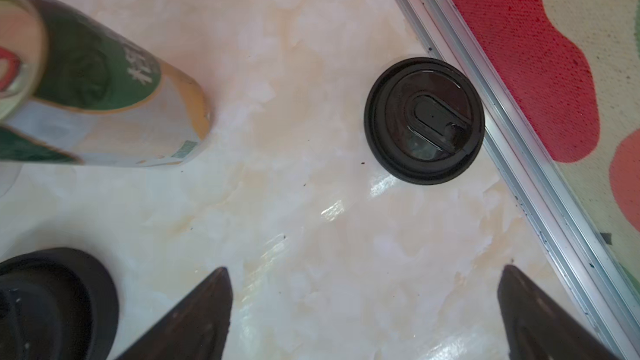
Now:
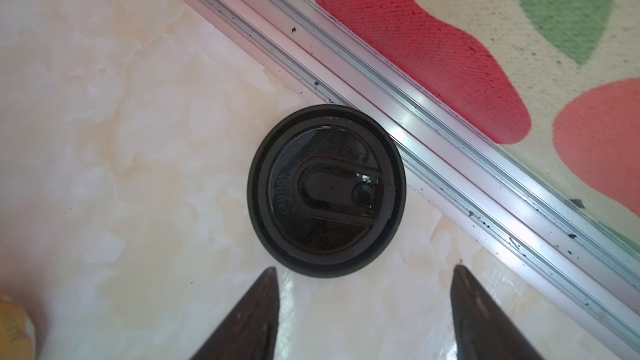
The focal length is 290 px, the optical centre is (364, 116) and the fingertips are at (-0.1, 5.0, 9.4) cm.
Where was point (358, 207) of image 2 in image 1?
[445, 138]
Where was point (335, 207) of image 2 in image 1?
[429, 130]
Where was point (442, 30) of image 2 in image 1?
[556, 40]
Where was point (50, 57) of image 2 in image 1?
out of view
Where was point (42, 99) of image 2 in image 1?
out of view
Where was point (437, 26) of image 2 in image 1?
[553, 36]
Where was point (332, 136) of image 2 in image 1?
[445, 82]
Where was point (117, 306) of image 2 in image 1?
[257, 132]
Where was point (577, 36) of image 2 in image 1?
out of view
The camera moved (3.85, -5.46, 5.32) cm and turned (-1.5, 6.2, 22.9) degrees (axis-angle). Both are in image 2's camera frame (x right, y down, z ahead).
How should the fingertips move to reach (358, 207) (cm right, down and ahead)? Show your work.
Match in image 1: (445, 138)
Lens distortion: small
Corrected for the turn = (445, 138) rotated by (1.5, -6.2, -22.9) degrees = (413, 104)
Shift in y = 104 - 207 = -103 px
Pixels from centre = 104 - 116 = -12 px
Depth = (focal length * move down - pixels from centre * move ahead) / shift = (290 * (-5.46) - (-12) * 5.32) / (-103) = (-1583.4 - (-63.84)) / (-103) = -1519.56 / (-103) = 14.8 cm
Right of the camera ≈ -0.3 cm
Down from the camera ≈ 4.3 cm
Offset = (right, down, depth) - fingertips = (-0.3, 4.3, 14.8) - (-0.1, 5.0, 9.4) = (-0.2, -0.7, 5.4) cm
Between the fingers? no
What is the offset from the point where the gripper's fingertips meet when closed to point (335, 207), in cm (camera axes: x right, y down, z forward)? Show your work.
Match in image 1: (429, 130)
Lens distortion: small
Corrected for the turn = (429, 130) rotated by (1.5, -6.2, -22.9) degrees = (396, 103)
Shift in y = 103 - 207 = -104 px
Pixels from centre = 103 - 116 = -13 px
Depth = (focal length * move down - pixels from centre * move ahead) / shift = (290 * (-5.46) - (-13) * 5.32) / (-104) = (-1583.4 - (-69.16)) / (-104) = -1514.24 / (-104) = 14.6 cm
Right of the camera ≈ -1.5 cm
Down from the camera ≈ 4.3 cm
Offset = (right, down, depth) - fingertips = (-1.5, 4.3, 14.6) - (-0.1, 5.0, 9.4) = (-1.4, -0.7, 5.2) cm
Between the fingers? no
